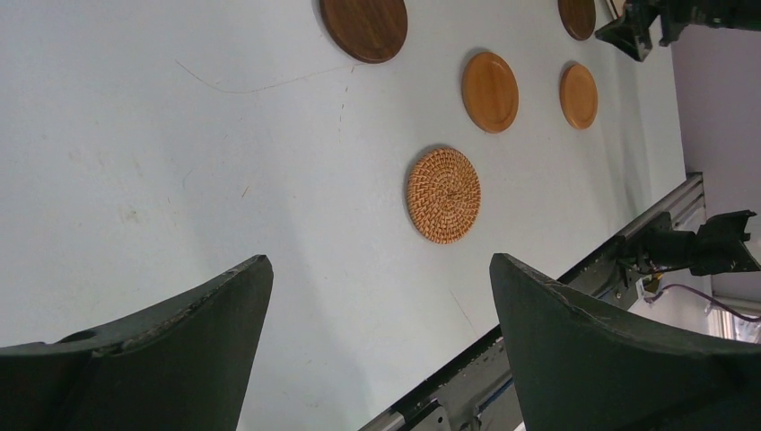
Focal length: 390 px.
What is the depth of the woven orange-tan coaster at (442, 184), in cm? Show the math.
Physical size ≈ 9.7 cm
Opposite edges: (443, 148), (443, 243)
Size in pixels = 243 - 148 = 95 px
Distance = focal length * physical size / size in pixels = 390 * 9.7 / 95 = 39.8 cm
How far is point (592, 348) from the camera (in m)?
0.077
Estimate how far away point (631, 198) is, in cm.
65.2
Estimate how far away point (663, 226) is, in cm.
70.6
